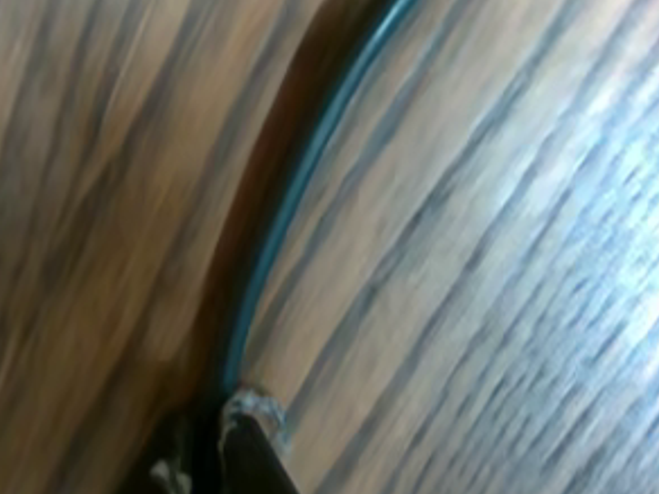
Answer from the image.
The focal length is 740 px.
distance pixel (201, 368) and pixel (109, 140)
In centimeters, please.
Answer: roughly 3.1cm
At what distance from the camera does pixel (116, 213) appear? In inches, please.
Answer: roughly 3.4in
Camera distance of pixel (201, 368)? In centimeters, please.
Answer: roughly 9.4cm
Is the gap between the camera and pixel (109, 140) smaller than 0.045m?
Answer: no
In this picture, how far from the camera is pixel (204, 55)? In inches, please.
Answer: roughly 3.2in
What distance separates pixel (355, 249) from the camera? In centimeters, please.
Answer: roughly 9.0cm
